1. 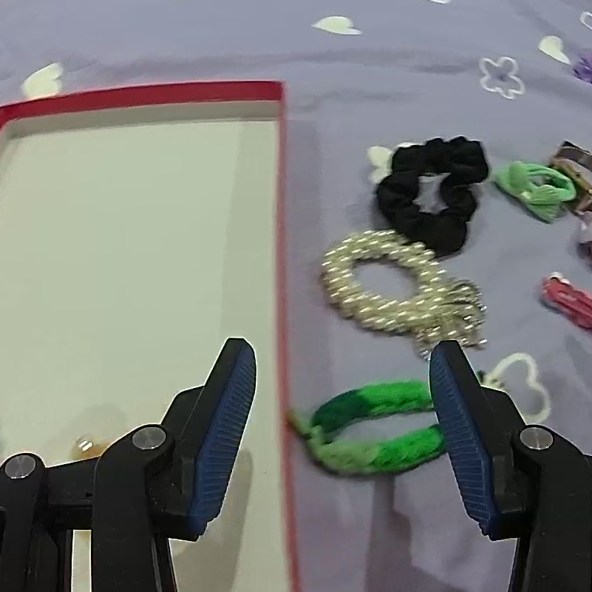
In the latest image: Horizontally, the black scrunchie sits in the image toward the right.
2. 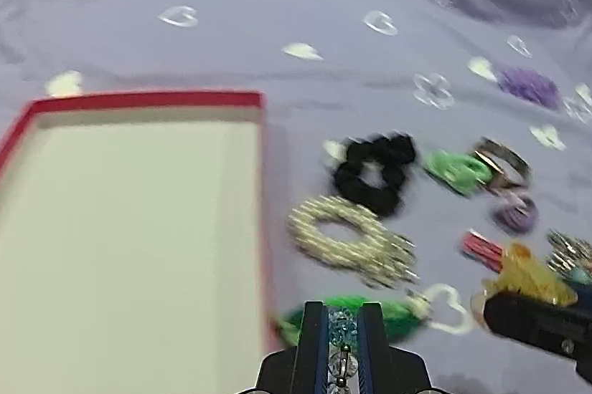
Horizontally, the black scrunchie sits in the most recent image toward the right.
